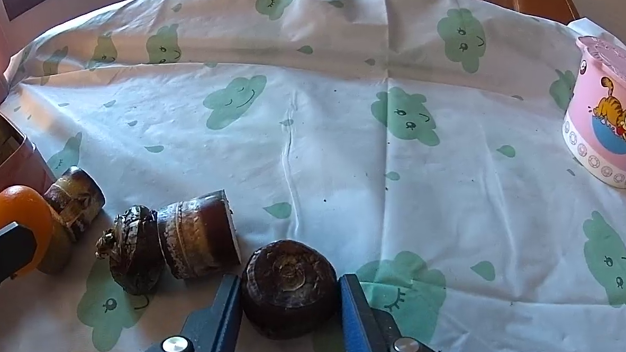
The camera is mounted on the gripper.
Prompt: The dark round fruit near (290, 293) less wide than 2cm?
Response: no

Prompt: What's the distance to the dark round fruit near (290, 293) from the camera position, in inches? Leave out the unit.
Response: 4.3

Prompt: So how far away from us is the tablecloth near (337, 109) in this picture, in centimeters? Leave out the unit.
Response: 21.0

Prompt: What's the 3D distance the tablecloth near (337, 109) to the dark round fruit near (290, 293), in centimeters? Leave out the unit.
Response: 14.1

